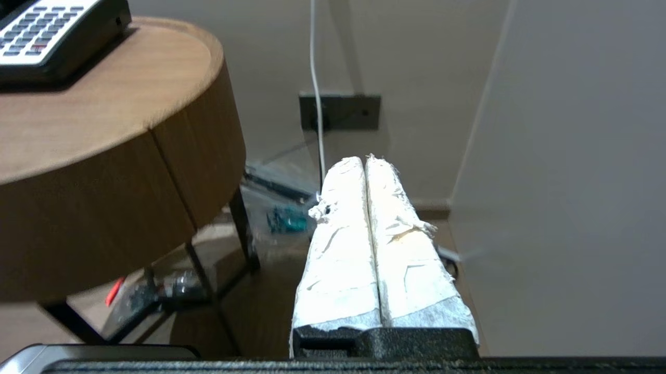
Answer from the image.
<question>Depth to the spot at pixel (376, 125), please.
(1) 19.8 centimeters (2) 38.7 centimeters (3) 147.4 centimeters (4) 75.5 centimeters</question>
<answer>(4) 75.5 centimeters</answer>
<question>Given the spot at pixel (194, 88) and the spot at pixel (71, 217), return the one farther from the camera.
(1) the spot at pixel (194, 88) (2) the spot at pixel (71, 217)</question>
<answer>(1) the spot at pixel (194, 88)</answer>
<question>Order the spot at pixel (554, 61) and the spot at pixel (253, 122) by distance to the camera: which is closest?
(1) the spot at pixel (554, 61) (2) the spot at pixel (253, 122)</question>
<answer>(1) the spot at pixel (554, 61)</answer>
